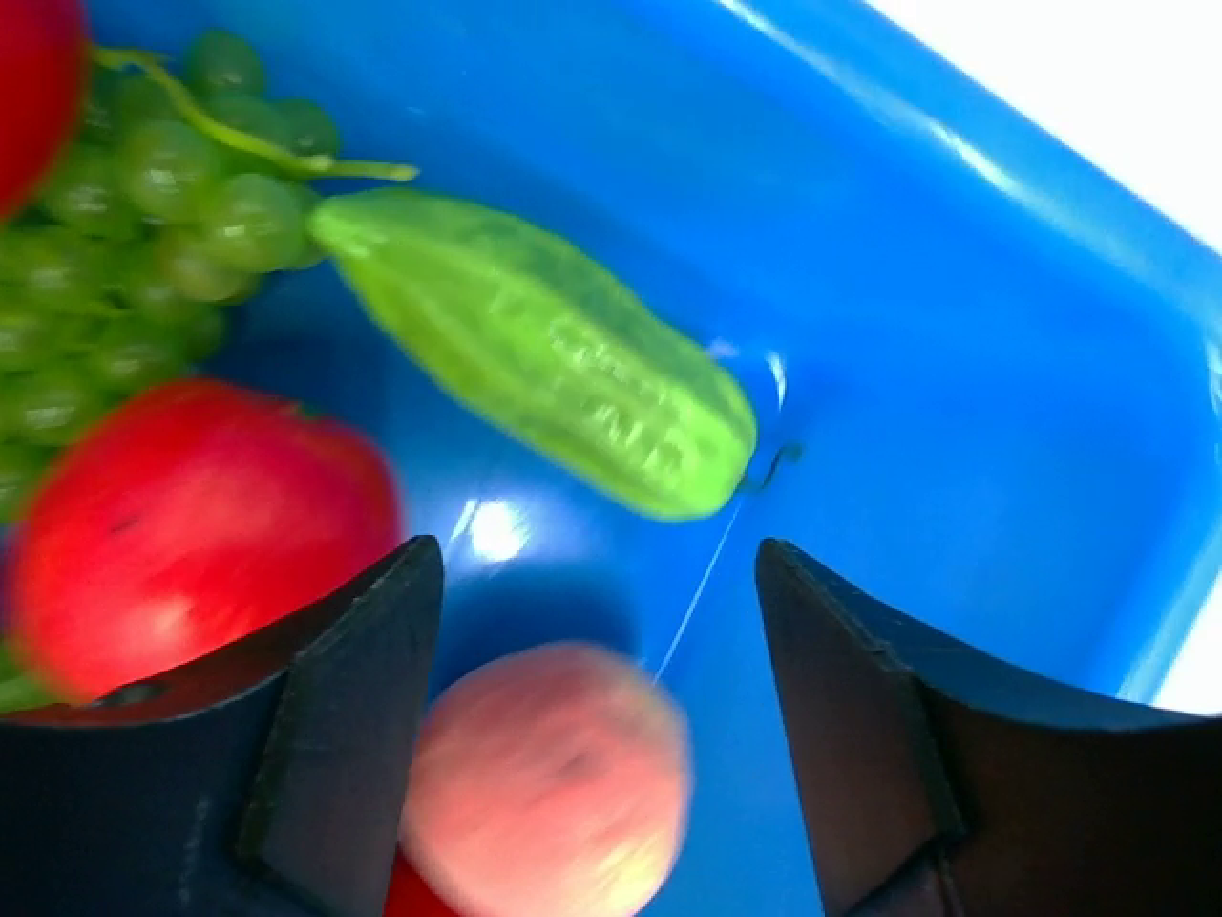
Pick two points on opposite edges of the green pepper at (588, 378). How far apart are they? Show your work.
True span: about 11.8 cm
Edges: (348, 195), (735, 490)
Apparent span = sqrt((735 - 348)^2 + (490 - 195)^2) = 487 px
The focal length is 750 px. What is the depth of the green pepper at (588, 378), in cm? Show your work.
Distance from the camera = focal length * true span / apparent span = 750 * 11.8 / 487 = 18.2 cm
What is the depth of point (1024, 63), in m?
0.246
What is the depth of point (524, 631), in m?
0.242
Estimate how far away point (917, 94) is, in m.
0.107
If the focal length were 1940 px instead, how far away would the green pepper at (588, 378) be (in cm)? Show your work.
Distance from the camera = focal length * true span / apparent span = 1940 * 11.8 / 487 = 47.0 cm
